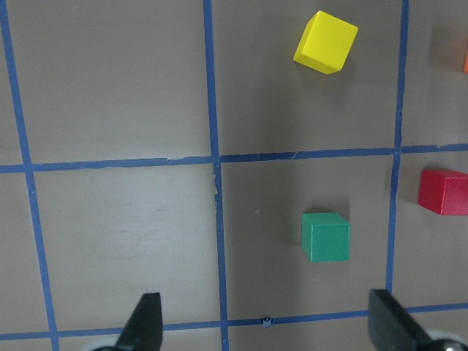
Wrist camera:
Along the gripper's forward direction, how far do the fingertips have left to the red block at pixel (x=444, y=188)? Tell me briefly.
Something like 260 millimetres.

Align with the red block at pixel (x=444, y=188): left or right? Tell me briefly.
Right, as far as I can tell.

